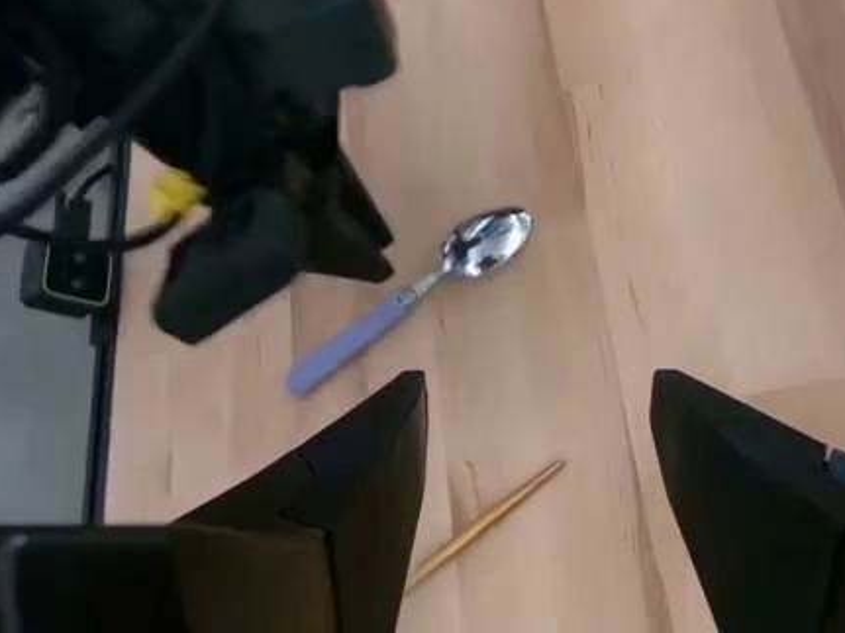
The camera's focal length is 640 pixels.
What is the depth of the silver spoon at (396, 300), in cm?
36.7
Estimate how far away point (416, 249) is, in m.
0.36
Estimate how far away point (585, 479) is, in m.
0.29
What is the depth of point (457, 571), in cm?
29.9
